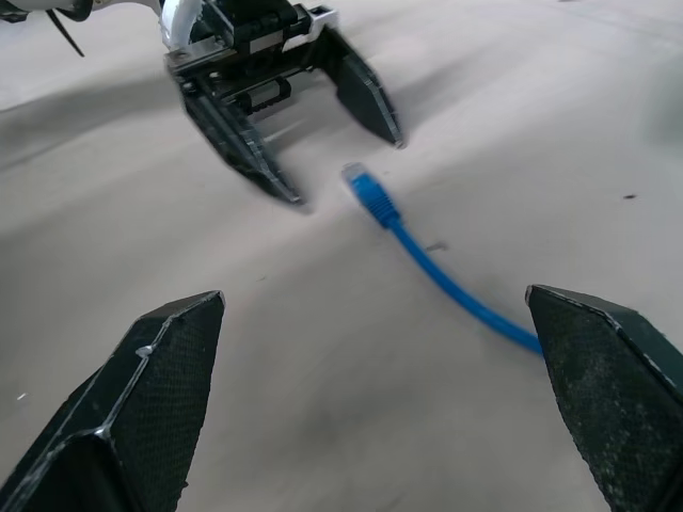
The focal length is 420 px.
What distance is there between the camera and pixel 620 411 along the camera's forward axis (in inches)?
2.68

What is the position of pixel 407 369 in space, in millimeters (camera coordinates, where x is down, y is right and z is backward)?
(36, 22, -131)

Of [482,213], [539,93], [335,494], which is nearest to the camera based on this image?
[335,494]

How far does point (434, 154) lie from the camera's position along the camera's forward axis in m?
0.201

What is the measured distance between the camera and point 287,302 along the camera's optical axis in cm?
15.5

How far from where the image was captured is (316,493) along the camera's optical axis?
4.28 inches

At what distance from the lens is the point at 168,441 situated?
6.9cm

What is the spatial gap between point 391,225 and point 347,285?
33 millimetres

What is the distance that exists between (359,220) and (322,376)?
0.073m

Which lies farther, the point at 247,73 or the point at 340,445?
the point at 247,73

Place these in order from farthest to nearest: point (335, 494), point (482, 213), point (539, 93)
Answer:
point (539, 93)
point (482, 213)
point (335, 494)

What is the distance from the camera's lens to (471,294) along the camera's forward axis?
0.146 m

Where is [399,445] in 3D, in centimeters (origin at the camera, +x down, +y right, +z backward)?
(5.3, 1.8, -11.6)

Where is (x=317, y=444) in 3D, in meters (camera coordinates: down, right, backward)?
(0.053, -0.005, -0.117)

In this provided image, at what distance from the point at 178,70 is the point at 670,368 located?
195mm

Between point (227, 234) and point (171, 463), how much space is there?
12.6 centimetres

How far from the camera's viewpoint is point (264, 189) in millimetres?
189

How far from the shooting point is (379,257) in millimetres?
164

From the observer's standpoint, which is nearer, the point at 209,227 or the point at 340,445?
the point at 340,445

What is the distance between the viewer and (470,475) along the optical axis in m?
0.104

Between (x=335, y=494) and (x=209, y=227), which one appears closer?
(x=335, y=494)

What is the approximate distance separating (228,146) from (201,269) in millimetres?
55

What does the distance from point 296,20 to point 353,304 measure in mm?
140
